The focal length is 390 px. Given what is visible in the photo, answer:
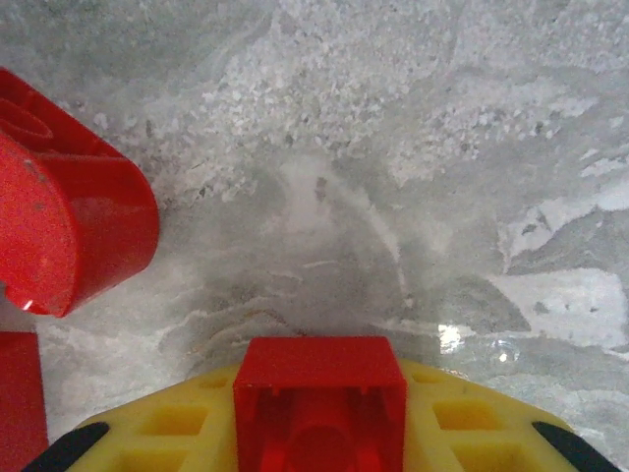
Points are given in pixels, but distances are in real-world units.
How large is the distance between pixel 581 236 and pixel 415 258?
39 millimetres

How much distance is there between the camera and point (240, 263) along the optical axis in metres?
0.090

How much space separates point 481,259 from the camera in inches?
3.54

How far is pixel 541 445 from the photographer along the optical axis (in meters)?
0.057

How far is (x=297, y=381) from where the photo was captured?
70 millimetres

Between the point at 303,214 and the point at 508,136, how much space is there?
0.162 feet

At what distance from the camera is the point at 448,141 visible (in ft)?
0.280

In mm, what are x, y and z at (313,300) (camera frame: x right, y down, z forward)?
(-1, 15, 91)

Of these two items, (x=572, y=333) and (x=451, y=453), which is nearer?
(x=451, y=453)

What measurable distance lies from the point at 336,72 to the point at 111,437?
80 millimetres

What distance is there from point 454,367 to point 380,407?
0.107 feet

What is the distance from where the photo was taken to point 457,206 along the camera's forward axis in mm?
88

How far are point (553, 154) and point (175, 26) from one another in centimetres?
8.8

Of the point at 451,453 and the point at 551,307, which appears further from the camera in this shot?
the point at 551,307

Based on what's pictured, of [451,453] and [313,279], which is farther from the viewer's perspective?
[313,279]

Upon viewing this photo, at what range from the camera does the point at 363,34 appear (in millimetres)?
81

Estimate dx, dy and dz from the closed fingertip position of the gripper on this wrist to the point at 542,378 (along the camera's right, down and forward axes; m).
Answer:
(0.056, 0.000, 0.002)

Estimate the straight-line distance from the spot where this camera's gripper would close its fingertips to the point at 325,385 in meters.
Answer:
0.025

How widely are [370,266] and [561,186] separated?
48 millimetres

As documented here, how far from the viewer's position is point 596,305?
92 mm

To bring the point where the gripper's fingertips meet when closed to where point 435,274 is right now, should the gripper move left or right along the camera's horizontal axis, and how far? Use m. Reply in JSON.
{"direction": "right", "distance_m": 0.027}

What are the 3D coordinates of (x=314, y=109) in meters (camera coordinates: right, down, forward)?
(0.000, -0.028, 0.084)

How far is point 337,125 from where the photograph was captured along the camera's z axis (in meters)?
0.085

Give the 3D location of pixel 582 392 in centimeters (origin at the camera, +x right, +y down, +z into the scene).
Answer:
(6.7, 4.0, 9.6)
